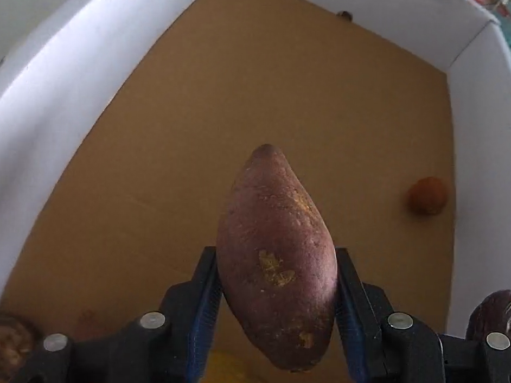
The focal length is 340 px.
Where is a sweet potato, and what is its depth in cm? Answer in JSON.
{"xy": [276, 256], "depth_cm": 8.9}
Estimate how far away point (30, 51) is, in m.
0.104
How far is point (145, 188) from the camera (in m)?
0.189
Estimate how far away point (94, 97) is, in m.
0.180
